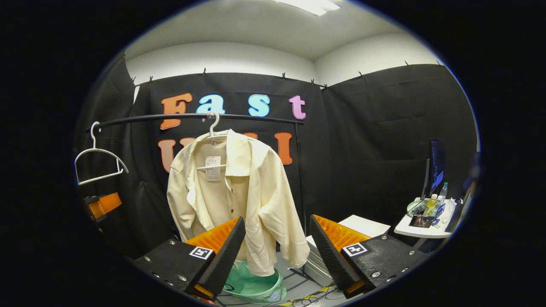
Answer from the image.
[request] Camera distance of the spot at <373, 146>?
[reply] That's 102.7 centimeters.
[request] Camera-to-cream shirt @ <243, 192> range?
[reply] Its depth is about 40.4 centimeters.
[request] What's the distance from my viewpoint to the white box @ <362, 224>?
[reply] Its depth is about 86.0 centimeters.
